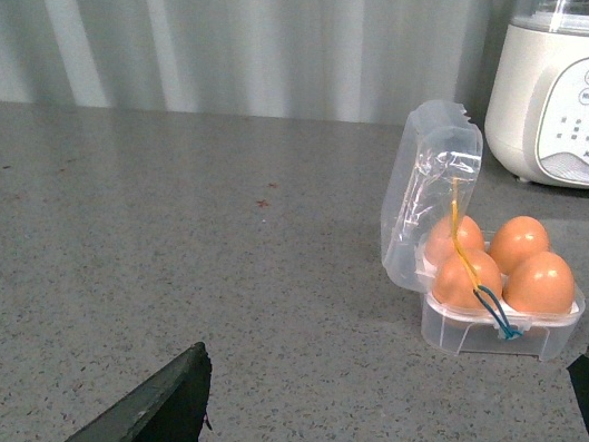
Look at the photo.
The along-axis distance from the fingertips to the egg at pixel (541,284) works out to 0.138 metres.
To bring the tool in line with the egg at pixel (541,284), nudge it right.
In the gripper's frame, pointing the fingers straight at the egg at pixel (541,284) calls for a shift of 0.101 metres to the right and 0.067 metres down.
